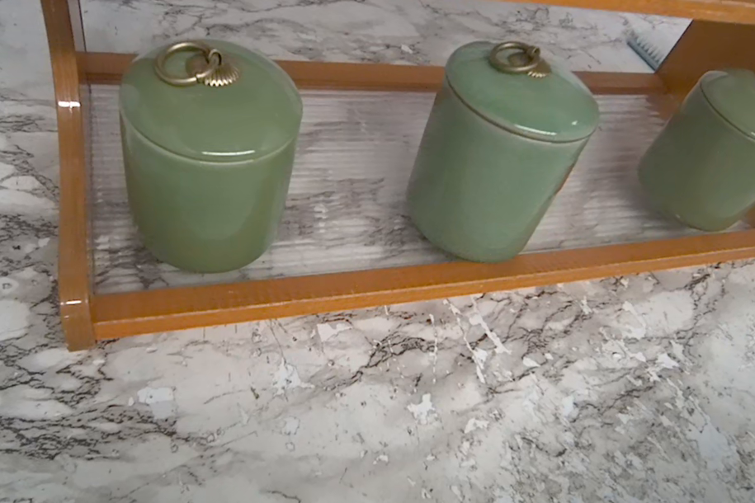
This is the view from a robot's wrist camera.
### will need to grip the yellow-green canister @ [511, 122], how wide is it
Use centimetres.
Roughly 7.3 cm.

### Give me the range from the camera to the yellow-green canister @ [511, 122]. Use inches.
It's 10.0 in away.

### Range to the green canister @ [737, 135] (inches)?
It's roughly 12.9 in from the lens.

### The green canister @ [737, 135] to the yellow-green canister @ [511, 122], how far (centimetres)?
Around 17.2 cm, point to point.

